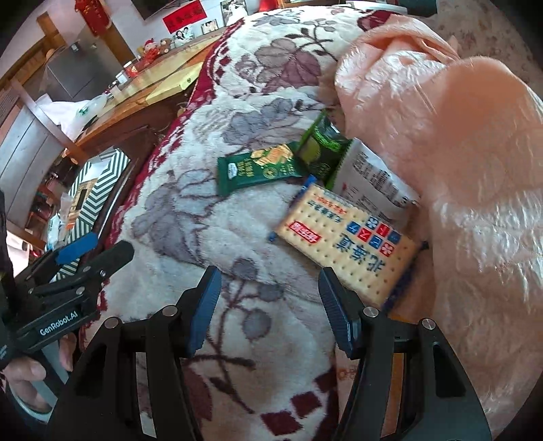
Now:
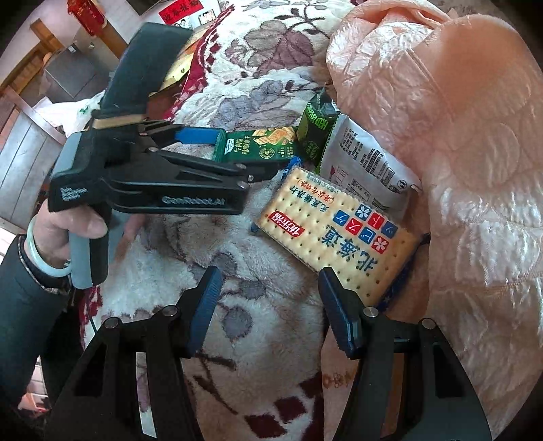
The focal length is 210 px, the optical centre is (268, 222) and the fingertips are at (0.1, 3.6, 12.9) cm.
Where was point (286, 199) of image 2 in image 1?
[304, 211]
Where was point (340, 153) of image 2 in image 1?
[352, 172]
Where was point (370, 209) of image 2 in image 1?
[378, 221]
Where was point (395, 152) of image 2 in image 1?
[399, 172]
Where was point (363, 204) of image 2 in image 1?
[371, 216]
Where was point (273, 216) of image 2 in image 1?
[292, 226]
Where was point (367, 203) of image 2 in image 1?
[374, 216]
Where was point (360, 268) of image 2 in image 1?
[371, 269]
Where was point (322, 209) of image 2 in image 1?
[336, 220]
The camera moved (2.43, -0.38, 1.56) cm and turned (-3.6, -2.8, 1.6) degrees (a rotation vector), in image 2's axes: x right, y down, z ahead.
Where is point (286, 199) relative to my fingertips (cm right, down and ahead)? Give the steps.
In image 1: (304, 211)
Lens distortion: small
With the camera's turn undone = (304, 211) rotated by (3.6, 2.8, -1.6) degrees = (314, 196)
Shift in x = 314 - 286 = 28 px
Pixels from centre = 314 - 268 = 46 px
Depth = (focal length * move right - pixels from centre * move ahead) / shift = (210 * 2.43 - 46 * 1.56) / 28 = (510.3 - 71.76) / 28 = 438.54 / 28 = 15.7 cm
Right of the camera = (x - centre x) * depth / focal length = (286 - 268) * 15.7 / 210 = 1.3 cm
Down from the camera = (y - centre y) * depth / focal length = (199 - 222) * 15.7 / 210 = -1.7 cm
From the fingertips = (right, down, depth) - fingertips = (1.3, -1.7, 15.7) - (0.1, 3.6, 12.9) = (1.2, -5.3, 2.8) cm
Between the fingers? no
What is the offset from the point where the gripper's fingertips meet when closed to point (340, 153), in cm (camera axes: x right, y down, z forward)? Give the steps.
In image 1: (352, 172)
Lens distortion: too large to triangulate
Depth by eye ≈ 13.8 cm
Right of the camera ≈ 5.1 cm
Down from the camera ≈ -4.9 cm
From the fingertips = (right, down, depth) - fingertips = (5.1, -4.9, 13.8) - (0.1, 3.6, 12.9) = (5.0, -8.5, 0.9) cm
Between the fingers? no
